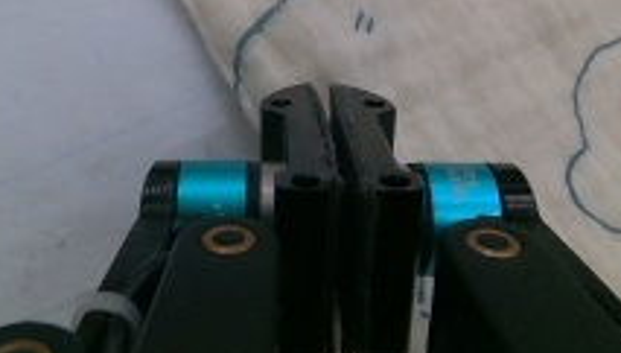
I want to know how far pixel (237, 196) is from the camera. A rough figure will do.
roughly 8 cm
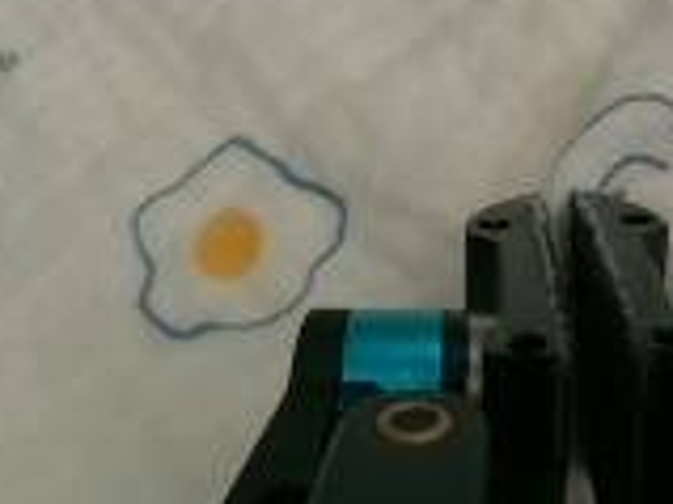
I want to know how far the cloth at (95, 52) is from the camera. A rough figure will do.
roughly 14 cm
